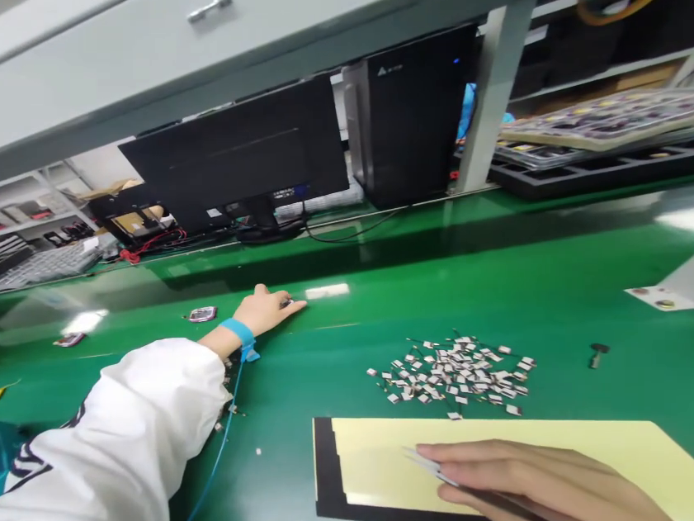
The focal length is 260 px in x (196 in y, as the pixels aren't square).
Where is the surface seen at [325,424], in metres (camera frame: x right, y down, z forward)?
(-0.020, 0.221, 0.249)

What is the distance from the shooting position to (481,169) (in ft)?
2.150

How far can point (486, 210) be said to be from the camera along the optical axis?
708 mm

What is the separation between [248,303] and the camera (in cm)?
34.3

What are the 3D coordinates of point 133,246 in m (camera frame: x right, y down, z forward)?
(-0.644, -0.065, 0.649)

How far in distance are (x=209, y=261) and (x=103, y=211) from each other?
13.36 inches

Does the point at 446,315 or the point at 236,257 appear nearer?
the point at 446,315

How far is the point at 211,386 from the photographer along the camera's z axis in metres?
0.209

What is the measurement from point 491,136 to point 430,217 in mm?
212

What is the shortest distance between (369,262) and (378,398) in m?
0.661

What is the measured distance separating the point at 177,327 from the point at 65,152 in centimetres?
62.3

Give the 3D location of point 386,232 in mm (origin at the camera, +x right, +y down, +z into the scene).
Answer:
(84, -84, 656)

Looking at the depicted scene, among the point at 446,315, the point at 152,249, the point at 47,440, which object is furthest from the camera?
the point at 152,249

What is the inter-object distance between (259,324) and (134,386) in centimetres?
15.8

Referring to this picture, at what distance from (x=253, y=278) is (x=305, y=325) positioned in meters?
0.533

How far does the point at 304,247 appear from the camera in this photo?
0.766 metres

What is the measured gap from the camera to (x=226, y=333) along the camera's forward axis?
0.280 meters

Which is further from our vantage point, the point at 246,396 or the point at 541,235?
the point at 541,235

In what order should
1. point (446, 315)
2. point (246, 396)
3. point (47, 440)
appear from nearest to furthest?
point (47, 440) → point (246, 396) → point (446, 315)

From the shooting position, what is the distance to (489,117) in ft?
1.878

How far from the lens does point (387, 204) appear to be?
2.203 feet

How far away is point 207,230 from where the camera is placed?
658 millimetres

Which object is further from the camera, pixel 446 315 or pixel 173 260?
pixel 173 260
